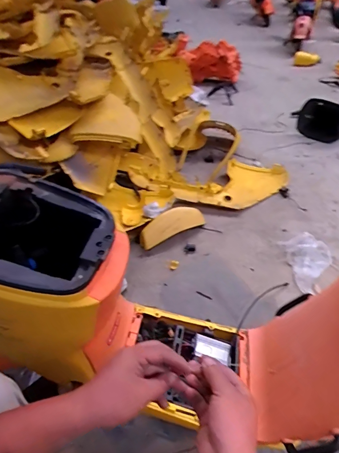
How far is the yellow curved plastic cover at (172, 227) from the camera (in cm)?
133.7
